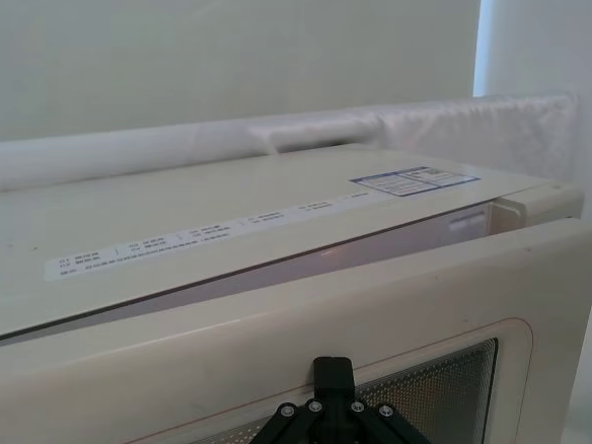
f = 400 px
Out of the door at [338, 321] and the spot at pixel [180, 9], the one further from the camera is the spot at pixel [180, 9].
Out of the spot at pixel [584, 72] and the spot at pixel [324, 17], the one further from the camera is the spot at pixel [584, 72].
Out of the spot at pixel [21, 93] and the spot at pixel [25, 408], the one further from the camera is the spot at pixel [21, 93].
